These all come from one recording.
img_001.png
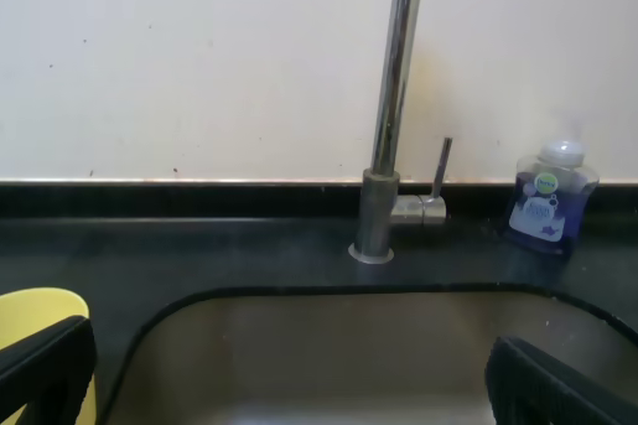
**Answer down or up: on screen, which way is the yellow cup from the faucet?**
down

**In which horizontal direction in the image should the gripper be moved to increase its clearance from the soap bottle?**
left

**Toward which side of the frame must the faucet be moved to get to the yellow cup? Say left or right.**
left

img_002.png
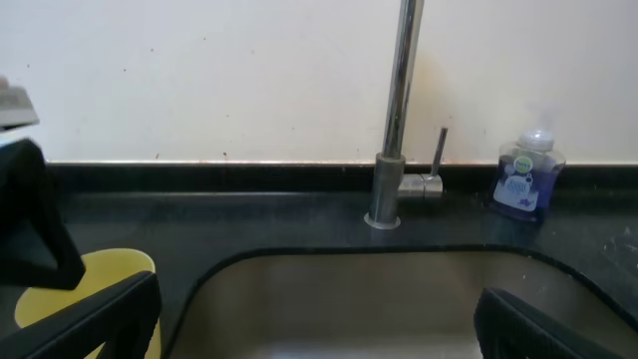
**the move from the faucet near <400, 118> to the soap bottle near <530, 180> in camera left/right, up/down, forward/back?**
right: 16.8 centimetres, then down: 6.3 centimetres, then forward: 4.9 centimetres

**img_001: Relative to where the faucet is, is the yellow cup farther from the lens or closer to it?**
closer

